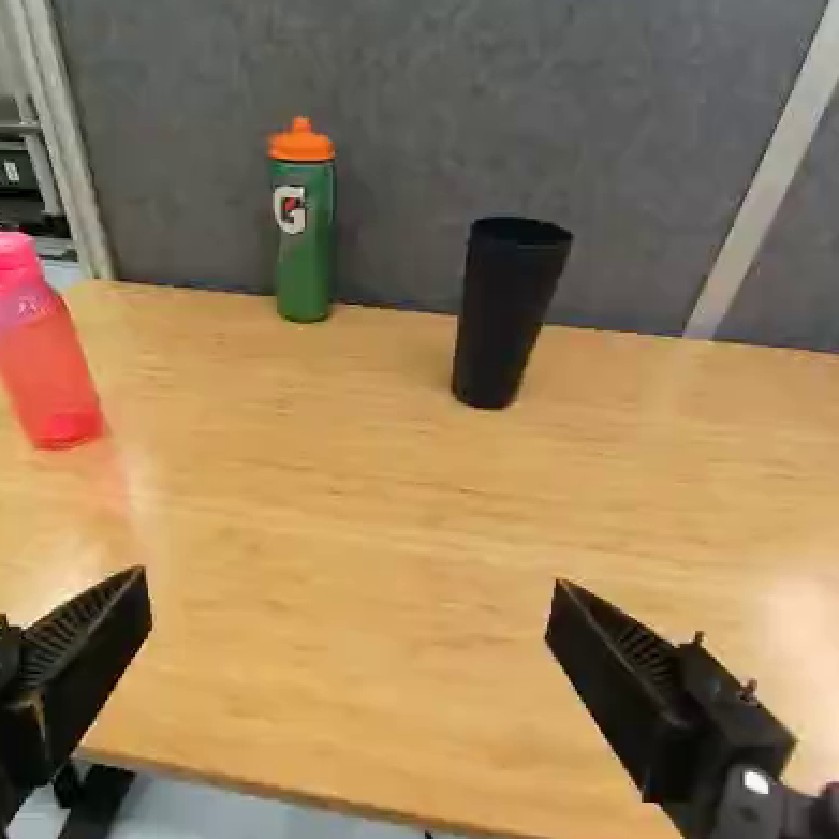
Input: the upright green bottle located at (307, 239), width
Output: roughly 70 millimeters
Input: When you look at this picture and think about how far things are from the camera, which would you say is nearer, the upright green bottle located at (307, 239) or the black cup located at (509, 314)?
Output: the black cup
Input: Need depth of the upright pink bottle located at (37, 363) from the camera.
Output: roughly 403 millimeters
